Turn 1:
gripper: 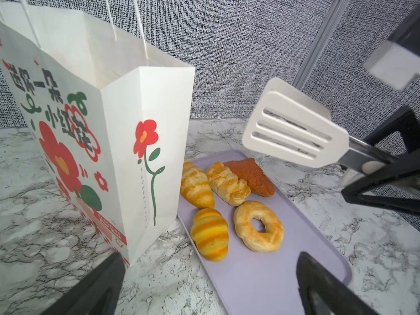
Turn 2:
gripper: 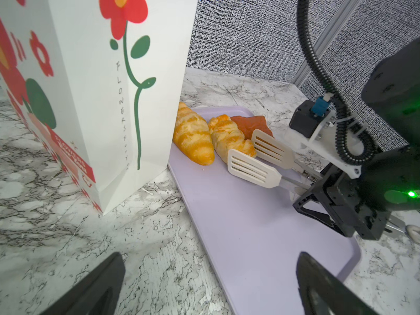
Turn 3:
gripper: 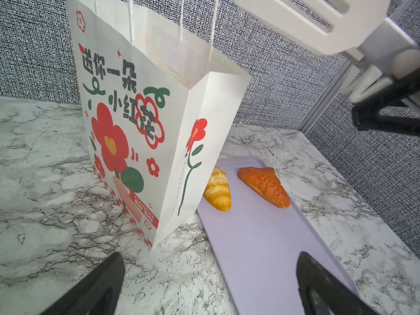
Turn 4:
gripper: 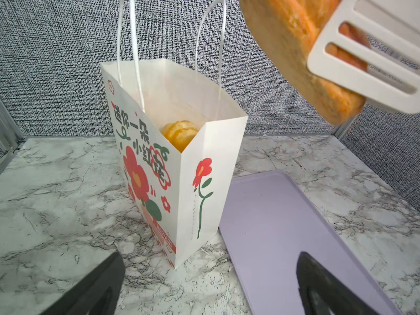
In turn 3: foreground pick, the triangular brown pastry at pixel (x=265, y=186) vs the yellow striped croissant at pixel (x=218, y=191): the yellow striped croissant
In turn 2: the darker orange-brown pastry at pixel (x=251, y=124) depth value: 371 millimeters
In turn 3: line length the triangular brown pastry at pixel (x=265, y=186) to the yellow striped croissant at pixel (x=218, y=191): 133 millimeters
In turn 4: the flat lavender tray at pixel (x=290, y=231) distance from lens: 409 millimeters
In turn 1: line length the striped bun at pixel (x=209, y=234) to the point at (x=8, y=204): 348 millimeters
